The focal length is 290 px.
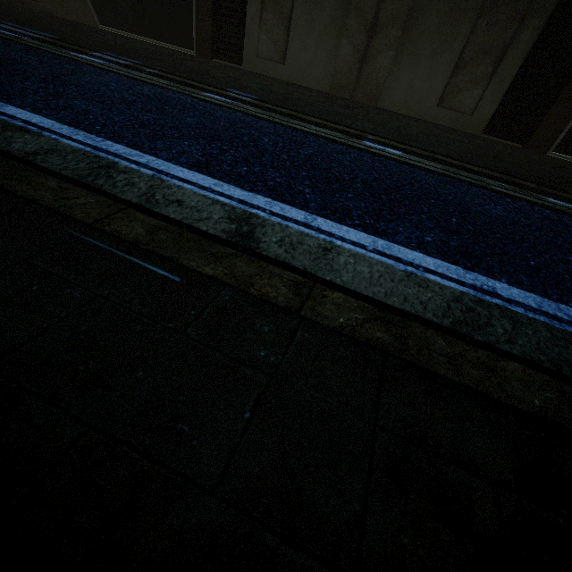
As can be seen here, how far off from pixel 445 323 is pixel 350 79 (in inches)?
376

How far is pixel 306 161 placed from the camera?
329 centimetres

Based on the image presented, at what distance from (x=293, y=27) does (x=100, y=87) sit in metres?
7.18

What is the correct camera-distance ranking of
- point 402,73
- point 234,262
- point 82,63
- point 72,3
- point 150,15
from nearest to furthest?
point 234,262 < point 82,63 < point 402,73 < point 150,15 < point 72,3

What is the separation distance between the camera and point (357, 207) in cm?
255

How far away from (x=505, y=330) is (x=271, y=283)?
136 centimetres

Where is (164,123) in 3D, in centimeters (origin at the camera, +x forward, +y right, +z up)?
(332, -141, 188)

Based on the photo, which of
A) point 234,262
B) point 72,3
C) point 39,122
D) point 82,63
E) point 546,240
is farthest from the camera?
point 72,3

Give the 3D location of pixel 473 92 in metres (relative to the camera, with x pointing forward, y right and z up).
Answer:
(7.81, 5.11, 5.29)

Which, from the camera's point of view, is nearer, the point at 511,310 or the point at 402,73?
the point at 511,310

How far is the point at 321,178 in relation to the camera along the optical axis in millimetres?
2951

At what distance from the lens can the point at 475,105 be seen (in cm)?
795

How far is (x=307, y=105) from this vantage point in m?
6.24

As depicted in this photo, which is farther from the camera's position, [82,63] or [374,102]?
[374,102]

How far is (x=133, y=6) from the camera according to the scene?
9797mm

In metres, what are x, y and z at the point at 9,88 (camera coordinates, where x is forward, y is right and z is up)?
(3.20, -3.09, 2.21)

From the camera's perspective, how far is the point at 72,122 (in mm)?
2758

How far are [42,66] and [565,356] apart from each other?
22.8 feet

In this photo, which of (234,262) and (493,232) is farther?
(493,232)

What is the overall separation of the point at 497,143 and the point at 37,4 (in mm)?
21470

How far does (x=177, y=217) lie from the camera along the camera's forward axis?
6.21 feet

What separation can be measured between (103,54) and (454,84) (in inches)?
345

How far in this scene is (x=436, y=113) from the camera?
27.5ft
